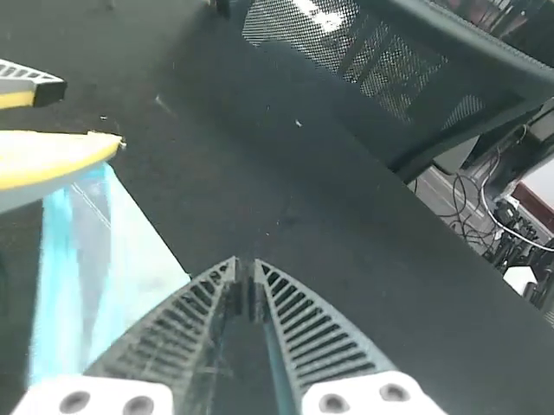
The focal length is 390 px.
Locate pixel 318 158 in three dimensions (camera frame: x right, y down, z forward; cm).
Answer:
(5.9, -5.7, 49.9)

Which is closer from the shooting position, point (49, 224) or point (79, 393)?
point (79, 393)

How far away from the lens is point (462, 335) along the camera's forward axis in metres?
0.43

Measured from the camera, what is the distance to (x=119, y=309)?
1.150 ft

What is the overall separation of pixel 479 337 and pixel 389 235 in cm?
14.5

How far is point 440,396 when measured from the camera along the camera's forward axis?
387mm

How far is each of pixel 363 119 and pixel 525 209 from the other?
4.645ft

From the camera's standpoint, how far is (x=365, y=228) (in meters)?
0.46

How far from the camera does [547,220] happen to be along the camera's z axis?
5.268 feet

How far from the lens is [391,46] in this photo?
0.46m

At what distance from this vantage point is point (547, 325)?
1.529ft

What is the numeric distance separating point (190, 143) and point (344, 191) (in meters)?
0.19

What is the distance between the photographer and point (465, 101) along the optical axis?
450 mm

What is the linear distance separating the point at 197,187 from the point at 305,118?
185 mm

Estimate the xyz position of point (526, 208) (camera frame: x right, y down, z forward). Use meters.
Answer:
(1.059, 0.023, 1.640)

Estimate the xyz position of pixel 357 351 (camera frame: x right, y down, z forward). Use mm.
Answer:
(19, 34, 90)

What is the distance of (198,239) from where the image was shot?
15.75 inches

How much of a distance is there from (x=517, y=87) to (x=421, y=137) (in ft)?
0.45

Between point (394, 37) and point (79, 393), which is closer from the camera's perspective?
point (79, 393)

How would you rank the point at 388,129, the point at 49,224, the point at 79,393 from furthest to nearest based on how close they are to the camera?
1. the point at 388,129
2. the point at 49,224
3. the point at 79,393

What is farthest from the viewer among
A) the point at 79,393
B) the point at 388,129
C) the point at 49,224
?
the point at 388,129

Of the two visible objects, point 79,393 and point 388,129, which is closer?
point 79,393

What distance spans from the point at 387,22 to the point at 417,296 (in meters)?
0.31
